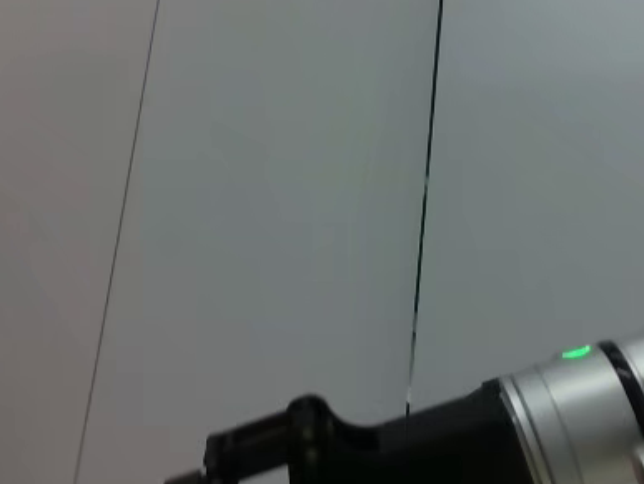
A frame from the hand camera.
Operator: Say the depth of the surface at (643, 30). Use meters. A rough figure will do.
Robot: I'd say 0.96 meters.
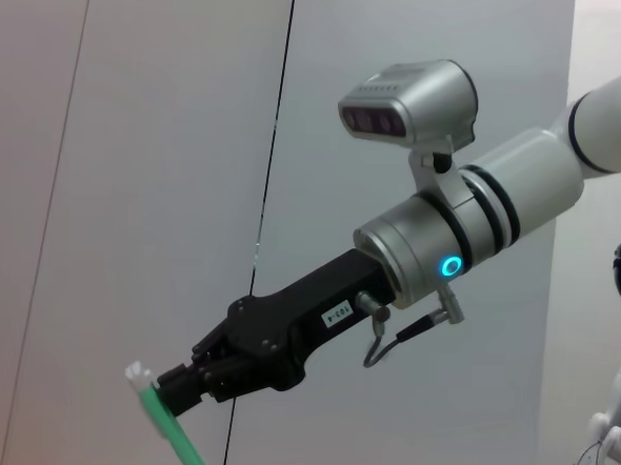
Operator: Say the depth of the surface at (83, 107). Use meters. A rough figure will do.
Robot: I'd say 0.60 meters.
